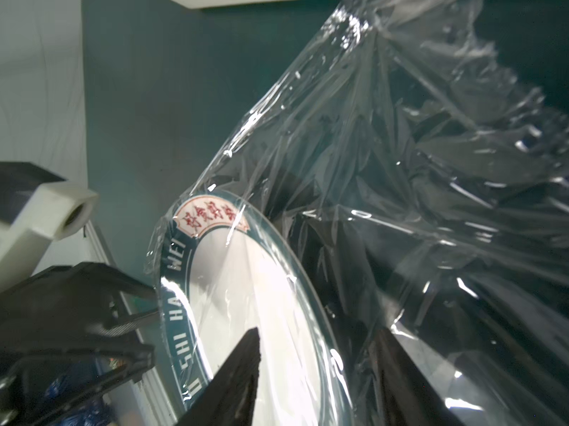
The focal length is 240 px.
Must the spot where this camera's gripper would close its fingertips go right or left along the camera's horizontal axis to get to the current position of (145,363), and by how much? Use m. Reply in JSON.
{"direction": "left", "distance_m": 0.111}

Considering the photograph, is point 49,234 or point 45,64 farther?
point 45,64

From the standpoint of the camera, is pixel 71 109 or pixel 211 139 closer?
pixel 211 139

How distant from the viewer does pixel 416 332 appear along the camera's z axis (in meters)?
0.094

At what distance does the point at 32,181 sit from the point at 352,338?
207 millimetres

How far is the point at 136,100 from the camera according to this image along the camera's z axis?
0.301 metres

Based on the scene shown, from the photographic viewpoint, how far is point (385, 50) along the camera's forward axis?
0.092 meters

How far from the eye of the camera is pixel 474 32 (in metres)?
0.074

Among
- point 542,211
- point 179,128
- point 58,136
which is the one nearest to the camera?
point 542,211

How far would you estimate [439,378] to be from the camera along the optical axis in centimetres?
8.8

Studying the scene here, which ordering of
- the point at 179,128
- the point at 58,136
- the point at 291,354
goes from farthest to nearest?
the point at 58,136 → the point at 179,128 → the point at 291,354

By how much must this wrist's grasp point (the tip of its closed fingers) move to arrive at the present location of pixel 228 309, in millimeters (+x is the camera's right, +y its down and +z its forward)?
(-55, 17, 91)

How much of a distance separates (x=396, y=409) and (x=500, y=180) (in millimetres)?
77

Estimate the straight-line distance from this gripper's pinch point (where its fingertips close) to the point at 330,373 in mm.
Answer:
19

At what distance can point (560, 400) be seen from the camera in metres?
0.068

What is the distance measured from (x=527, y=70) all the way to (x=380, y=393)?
112mm

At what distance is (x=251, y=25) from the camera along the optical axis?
15.0 centimetres

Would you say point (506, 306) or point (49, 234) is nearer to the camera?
point (506, 306)

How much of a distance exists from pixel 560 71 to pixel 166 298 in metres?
0.263

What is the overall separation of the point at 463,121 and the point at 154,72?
284 mm

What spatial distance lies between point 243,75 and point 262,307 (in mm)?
143

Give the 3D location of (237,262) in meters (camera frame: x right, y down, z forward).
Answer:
(-0.032, 0.033, 0.173)

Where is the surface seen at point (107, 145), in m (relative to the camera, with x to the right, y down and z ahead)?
(-0.276, -0.101, 0.404)

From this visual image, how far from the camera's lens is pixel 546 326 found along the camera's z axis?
0.069 m

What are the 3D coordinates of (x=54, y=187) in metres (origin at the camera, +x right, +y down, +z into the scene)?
(-0.145, -0.015, 0.165)

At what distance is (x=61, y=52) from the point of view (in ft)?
1.486

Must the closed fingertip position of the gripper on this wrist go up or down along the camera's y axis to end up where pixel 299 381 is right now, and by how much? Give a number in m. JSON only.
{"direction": "down", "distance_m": 0.039}
